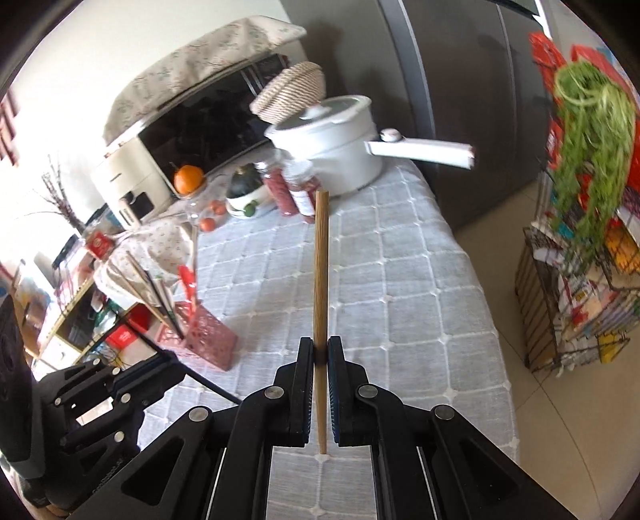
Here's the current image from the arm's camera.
Is the spot at (413, 349) or is the wooden chopstick @ (321, 280) the farther one from the camera?
A. the wooden chopstick @ (321, 280)
B. the spot at (413, 349)
B
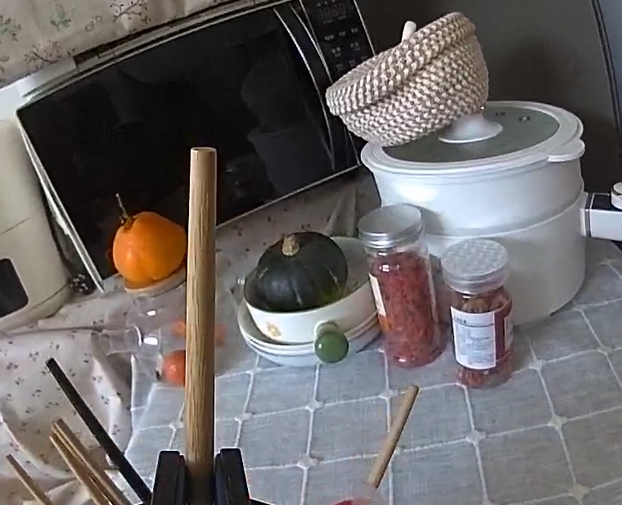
Is the wooden chopstick @ (200, 335) or is the spot at (13, 241) the farther one from the camera?
A. the spot at (13, 241)
B. the wooden chopstick @ (200, 335)
A
